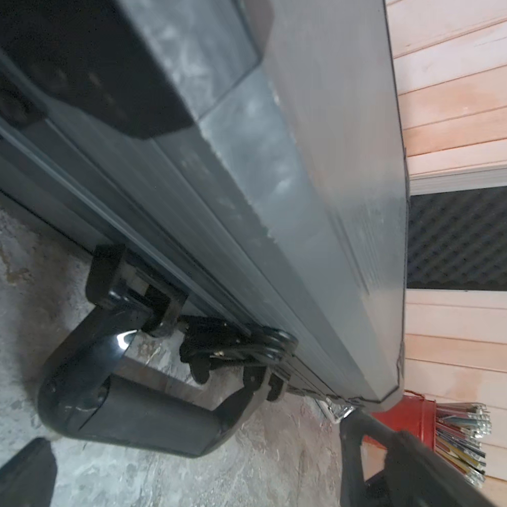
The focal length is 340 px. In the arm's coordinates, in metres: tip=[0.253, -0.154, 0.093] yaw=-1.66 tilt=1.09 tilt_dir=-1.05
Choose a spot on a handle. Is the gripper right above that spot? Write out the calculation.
Handle: pixel (132, 418)
Where the gripper would land: (95, 409)
Offset right in the image ≈ 0.020 m
Offset up in the image ≈ -0.010 m
Image right, in the arm's axes = (cos(yaw), sin(yaw)) = (cos(-1.66), sin(-1.66)) = (-0.089, -0.996)
Image up, in the arm's axes = (-sin(yaw), cos(yaw)) = (0.996, -0.089)
Move = offset right × image right + offset up × image up = 0.020 × (-0.089, -0.996) + (-0.010) × (0.996, -0.089) = (-0.012, -0.019) m
New position = tip + move = (0.253, -0.154) + (-0.012, -0.019) = (0.241, -0.173) m
Distance to move = √((-0.012)² + (-0.019)²) = 0.022 m
Lined up (within 0.02 m)? 0.022 ≥ 0.02, so no
